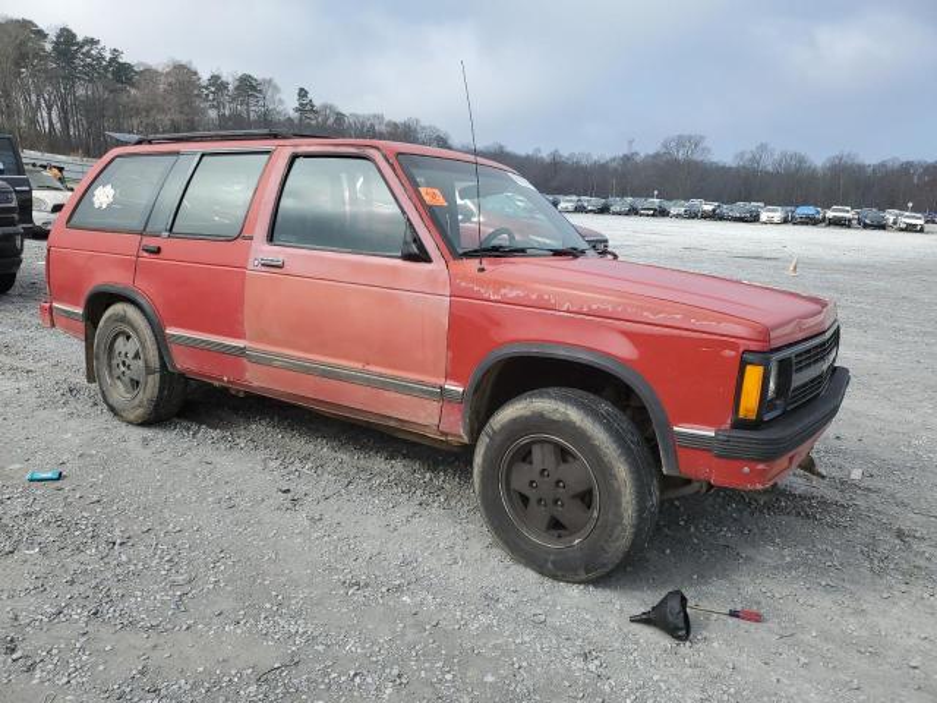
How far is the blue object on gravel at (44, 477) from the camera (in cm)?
393.0
